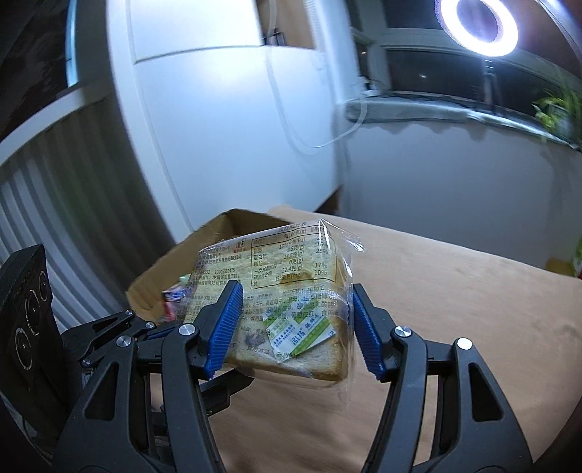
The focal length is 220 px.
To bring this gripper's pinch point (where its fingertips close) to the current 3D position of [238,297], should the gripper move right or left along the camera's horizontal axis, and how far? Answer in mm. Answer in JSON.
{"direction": "left", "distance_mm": 29}

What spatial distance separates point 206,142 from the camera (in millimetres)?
373

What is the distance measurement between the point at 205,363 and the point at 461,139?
781 millimetres

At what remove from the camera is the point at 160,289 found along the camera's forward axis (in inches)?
13.12

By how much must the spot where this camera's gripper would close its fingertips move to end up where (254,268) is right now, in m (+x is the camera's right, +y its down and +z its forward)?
(-0.023, -0.014, 0.002)

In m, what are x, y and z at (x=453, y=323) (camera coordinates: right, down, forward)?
(0.207, 0.118, 0.214)

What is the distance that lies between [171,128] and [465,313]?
1.711 feet

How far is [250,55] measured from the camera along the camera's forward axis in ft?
1.256

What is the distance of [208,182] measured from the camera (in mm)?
400

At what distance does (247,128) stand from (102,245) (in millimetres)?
401

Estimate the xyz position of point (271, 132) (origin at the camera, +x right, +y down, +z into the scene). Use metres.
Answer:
(-0.048, -0.238, 0.505)

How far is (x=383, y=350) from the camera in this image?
0.066 metres

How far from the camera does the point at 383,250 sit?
35.2 cm

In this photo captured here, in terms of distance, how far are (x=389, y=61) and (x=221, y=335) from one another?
160.5 centimetres

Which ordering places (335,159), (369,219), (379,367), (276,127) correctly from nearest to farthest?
(379,367), (276,127), (335,159), (369,219)

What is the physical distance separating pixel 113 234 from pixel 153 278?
0.533 ft

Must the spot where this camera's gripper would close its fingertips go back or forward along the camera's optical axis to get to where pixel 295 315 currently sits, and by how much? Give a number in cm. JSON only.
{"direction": "back", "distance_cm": 2.9}

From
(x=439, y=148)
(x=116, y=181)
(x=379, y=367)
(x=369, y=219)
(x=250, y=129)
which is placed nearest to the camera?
(x=379, y=367)

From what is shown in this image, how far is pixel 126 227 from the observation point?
1.260 ft

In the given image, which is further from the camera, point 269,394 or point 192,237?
point 192,237

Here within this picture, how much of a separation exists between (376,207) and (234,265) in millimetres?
800

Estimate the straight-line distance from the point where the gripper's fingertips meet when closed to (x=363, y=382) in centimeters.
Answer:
15.9

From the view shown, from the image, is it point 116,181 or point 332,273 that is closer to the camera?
point 332,273

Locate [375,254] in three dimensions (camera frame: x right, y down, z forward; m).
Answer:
(0.137, 0.039, 0.347)

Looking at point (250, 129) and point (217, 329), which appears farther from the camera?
point (250, 129)

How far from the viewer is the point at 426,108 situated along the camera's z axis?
526 millimetres

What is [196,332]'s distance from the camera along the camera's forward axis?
0.239ft
